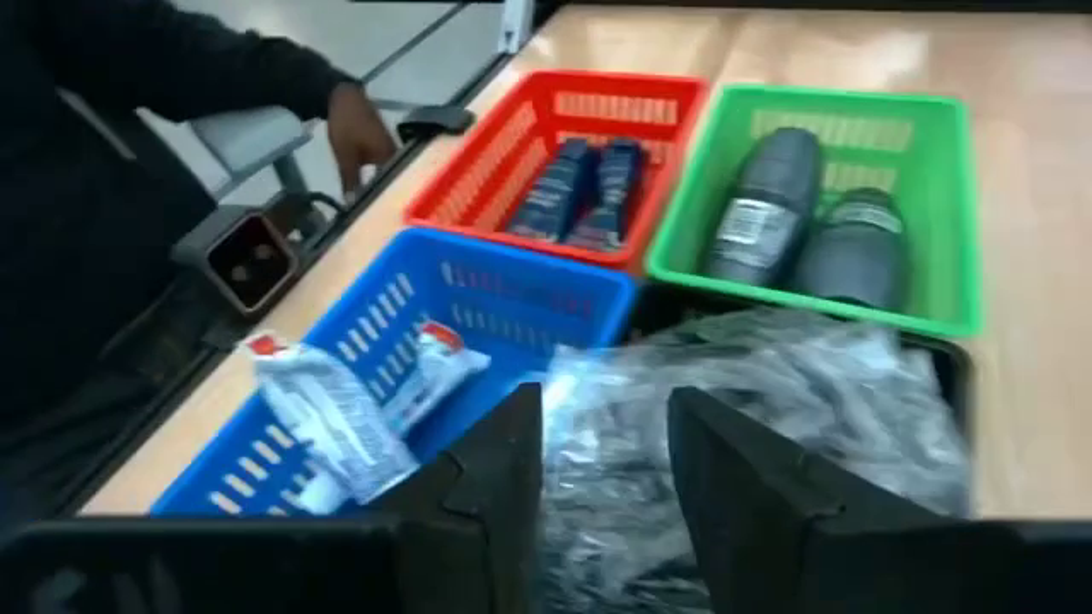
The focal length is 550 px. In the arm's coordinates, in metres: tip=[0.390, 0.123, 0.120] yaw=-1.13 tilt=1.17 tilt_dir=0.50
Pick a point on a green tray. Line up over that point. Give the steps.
Green tray: pixel (896, 137)
Where the gripper would land: (621, 526)
Gap right in the picture ≈ 0.156 m
Gap up in the picture ≈ 0.192 m
Picture right, in the arm's axes = (cos(yaw), sin(yaw)) = (cos(-1.13), sin(-1.13)) = (0.427, -0.904)
Picture up, in the arm's axes = (-sin(yaw), cos(yaw)) = (0.904, 0.427)
Move = gap right · picture right + gap up · picture up = 0.156 · (0.427, -0.904) + 0.192 · (0.904, 0.427) = (0.240, -0.059) m
Target = tip + move = (0.390, 0.123) + (0.240, -0.059) = (0.630, 0.064) m
Length of the move = √(0.240² + (-0.059)²) = 0.247 m
Lined up to begin with (within 0.02 m)? 0.247 ≥ 0.02, so no
